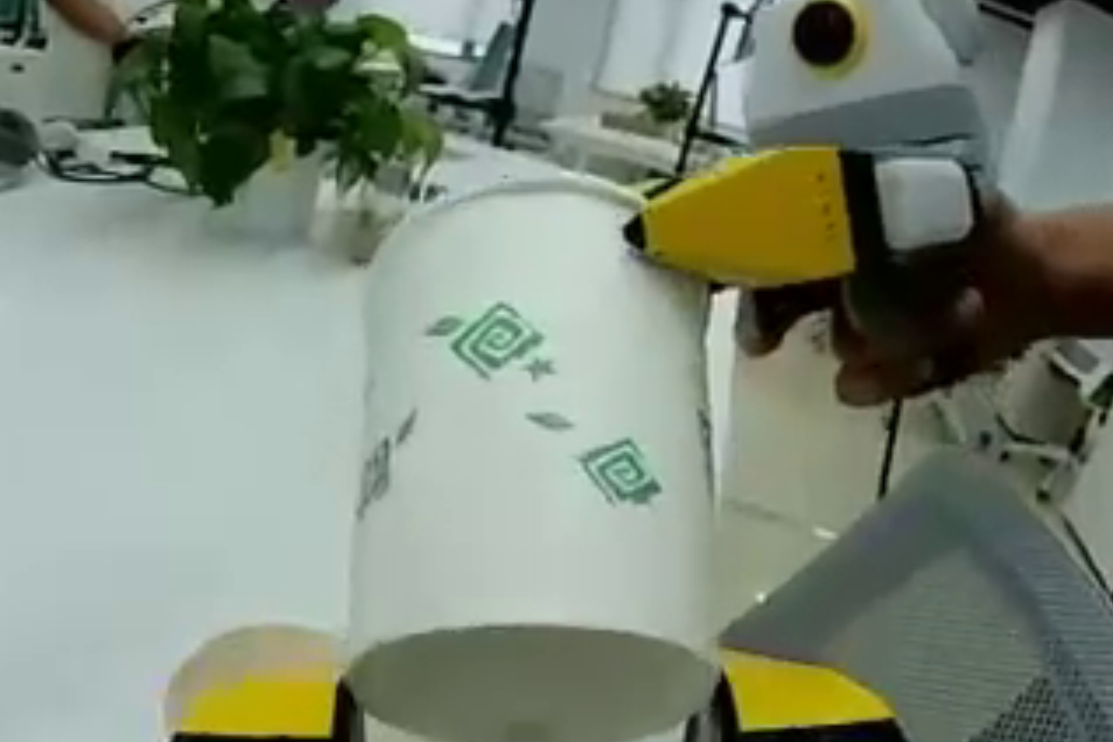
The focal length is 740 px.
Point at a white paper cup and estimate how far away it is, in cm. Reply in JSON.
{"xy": [540, 484], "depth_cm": 9.6}
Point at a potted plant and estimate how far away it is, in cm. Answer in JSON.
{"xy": [260, 99], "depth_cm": 71.2}
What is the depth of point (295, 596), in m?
0.342
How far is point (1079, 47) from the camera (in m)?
3.609
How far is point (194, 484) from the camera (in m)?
0.402
